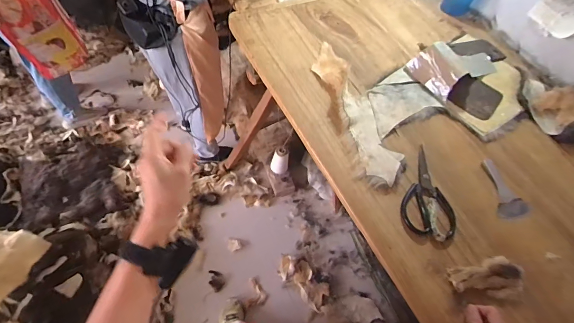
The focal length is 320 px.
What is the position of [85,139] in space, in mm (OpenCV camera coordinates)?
(-1124, -121, 1765)

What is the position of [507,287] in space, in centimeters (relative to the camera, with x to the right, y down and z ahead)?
(41.9, 23.9, 62.0)

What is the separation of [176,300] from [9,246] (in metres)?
0.656

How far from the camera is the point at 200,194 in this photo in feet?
5.410

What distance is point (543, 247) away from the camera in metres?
0.675

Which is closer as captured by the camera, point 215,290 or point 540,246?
point 540,246

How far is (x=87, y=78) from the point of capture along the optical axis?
1.974 meters

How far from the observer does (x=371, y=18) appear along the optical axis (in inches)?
39.02

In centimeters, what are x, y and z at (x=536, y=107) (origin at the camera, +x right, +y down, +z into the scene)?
(68.3, -14.8, 89.1)

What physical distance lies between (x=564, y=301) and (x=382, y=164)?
417mm

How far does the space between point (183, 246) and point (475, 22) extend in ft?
3.702

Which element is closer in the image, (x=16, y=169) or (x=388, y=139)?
(x=388, y=139)

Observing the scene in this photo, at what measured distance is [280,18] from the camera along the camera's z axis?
93.0 centimetres

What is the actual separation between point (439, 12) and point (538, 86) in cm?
37.8

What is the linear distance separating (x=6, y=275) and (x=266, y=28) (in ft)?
4.055

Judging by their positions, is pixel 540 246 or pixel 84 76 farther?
pixel 84 76

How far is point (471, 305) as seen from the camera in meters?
0.563

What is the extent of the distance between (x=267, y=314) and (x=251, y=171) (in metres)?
0.733

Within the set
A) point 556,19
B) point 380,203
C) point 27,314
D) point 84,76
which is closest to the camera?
point 380,203

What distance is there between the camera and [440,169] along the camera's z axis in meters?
0.750

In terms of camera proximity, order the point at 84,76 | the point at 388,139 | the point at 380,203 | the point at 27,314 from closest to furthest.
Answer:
the point at 380,203 → the point at 388,139 → the point at 27,314 → the point at 84,76

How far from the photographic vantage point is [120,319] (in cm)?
37.2

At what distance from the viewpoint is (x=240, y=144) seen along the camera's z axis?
5.007 ft
